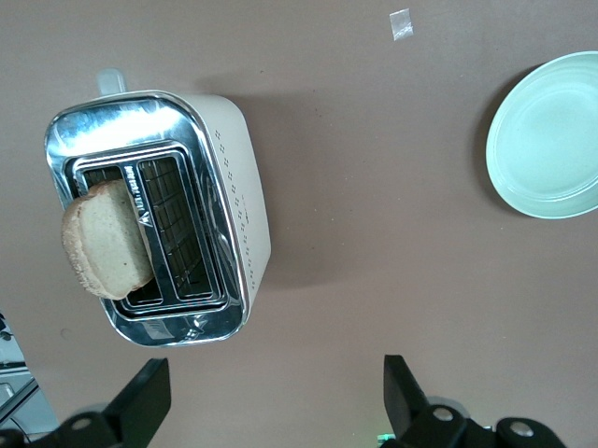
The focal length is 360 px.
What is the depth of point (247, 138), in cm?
44.8
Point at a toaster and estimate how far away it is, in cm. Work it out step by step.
Position in the image: (215, 196)
Edges: (134, 91), (195, 343)
Span in pixels = √((195 − 134)² + (343 − 91)²) = 259 px
Physical span ≈ 24.4 cm
Distance = focal length × physical span / span in pixels = 360 × 24.4 / 259 = 33.9 cm
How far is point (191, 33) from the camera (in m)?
0.45
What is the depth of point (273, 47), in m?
0.45
